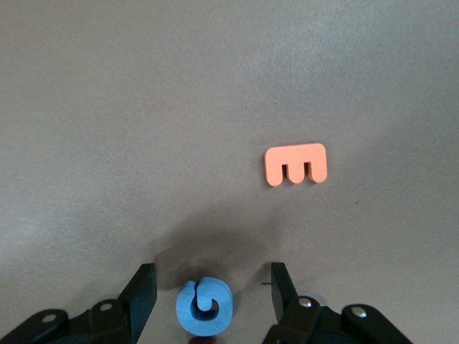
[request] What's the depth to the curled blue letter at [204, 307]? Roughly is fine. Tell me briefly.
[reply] 151 millimetres, roughly.
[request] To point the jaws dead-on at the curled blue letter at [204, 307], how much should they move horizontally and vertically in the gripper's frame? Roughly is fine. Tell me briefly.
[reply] Just 4 millimetres to the left and 12 millimetres down.
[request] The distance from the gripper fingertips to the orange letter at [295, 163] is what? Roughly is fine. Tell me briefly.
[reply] My estimate: 81 millimetres.
